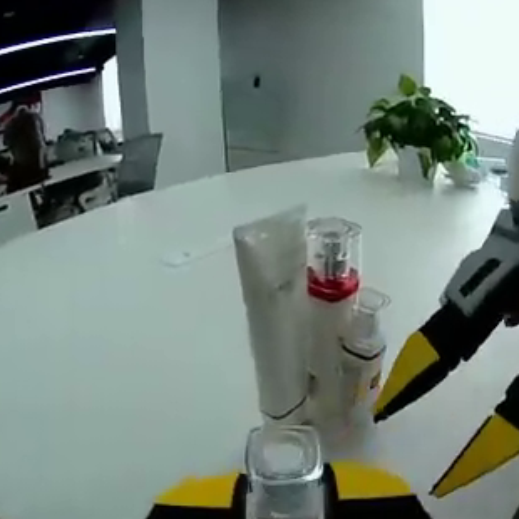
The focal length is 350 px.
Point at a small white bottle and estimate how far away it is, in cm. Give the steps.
Pixel: (364, 345)
Edges: (341, 356), (383, 359)
Size in the image = sqrt((383 - 341)^2 + (359 - 356)^2) = 42 px
Physical size ≈ 3.1 cm
Distance from the camera = focal length * physical size / size in the image = 350 * 3.1 / 42 = 25.8 cm
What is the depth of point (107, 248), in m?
0.671
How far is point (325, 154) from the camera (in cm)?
299.5
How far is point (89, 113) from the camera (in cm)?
418.6
